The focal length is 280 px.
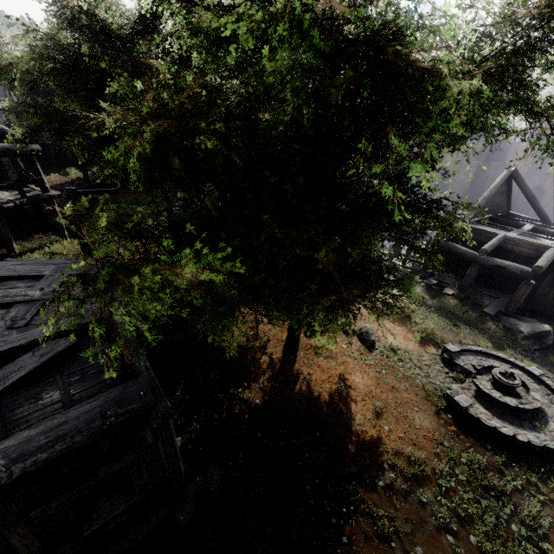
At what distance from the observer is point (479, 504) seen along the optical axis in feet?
21.5

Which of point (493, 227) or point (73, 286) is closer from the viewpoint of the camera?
point (73, 286)

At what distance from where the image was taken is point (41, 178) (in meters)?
14.7

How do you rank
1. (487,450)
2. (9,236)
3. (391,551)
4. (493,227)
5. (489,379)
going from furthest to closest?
1. (493,227)
2. (9,236)
3. (489,379)
4. (487,450)
5. (391,551)

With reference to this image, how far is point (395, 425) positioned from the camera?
8.13 meters

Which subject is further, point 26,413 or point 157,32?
point 157,32

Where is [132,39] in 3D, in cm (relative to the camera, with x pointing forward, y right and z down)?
(1108, -580, -950)

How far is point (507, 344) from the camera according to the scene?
40.1 ft

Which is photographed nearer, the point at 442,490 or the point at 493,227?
the point at 442,490

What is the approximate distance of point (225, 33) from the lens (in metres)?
2.40

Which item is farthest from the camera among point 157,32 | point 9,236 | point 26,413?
point 9,236

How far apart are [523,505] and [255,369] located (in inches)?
297

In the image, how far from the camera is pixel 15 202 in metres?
13.7

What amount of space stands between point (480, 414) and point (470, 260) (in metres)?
9.23

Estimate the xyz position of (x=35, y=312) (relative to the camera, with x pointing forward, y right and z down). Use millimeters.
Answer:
(5621, -4910, 711)

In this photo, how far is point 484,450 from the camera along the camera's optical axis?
25.4 feet

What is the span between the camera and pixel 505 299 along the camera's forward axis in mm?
14898

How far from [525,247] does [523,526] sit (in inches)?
528

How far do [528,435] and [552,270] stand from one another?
10.4 meters

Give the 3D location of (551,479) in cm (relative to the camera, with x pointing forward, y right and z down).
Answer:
(719, 713, 524)

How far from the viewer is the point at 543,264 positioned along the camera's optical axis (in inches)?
499

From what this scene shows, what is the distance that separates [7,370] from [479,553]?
377 inches

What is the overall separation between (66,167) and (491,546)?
1698 inches
